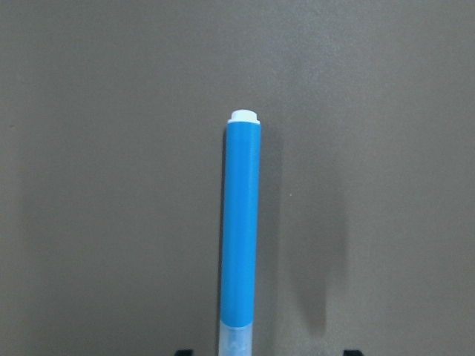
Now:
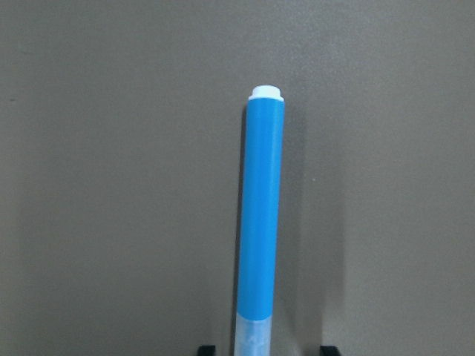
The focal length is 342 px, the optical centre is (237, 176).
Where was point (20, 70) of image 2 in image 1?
[19, 99]
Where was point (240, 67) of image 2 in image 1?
[221, 92]
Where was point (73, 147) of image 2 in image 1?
[67, 168]
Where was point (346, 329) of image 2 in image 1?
[324, 334]
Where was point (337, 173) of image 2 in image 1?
[313, 188]
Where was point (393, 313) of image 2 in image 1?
[368, 319]
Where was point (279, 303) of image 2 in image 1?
[260, 311]
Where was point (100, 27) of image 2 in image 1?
[91, 57]
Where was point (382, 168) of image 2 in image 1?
[355, 183]
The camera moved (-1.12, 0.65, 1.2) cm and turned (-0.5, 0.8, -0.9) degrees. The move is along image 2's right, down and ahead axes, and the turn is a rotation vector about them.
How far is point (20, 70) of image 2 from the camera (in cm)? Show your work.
Match in image 1: (19, 99)
Lens distortion: small
Without the rotation = (19, 99) rotated by (0.5, -0.8, 0.9) degrees = (13, 92)
Disparity in y = 92 - 70 = 22 px
Pixels from centre = 92 - 176 = -84 px
Depth = (focal length × move down - pixels from centre × move ahead) / disparity = (342 × 0.65 - (-84) × 1.2) / 22 = (222.3 - (-100.8)) / 22 = 323.1 / 22 = 14.7 cm
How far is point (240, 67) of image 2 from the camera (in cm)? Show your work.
Match in image 1: (221, 92)
Lens distortion: small
Without the rotation = (221, 92) rotated by (0.5, -0.8, 0.9) degrees = (218, 88)
Disparity in x = 218 - 240 = -22 px
Pixels from centre = 218 - 237 = -19 px
Depth = (focal length × move right - pixels from centre × move ahead) / disparity = (342 × (-1.12) - (-19) × 1.2) / (-22) = (-383.04 - (-22.8)) / (-22) = -360.24 / (-22) = 16.4 cm
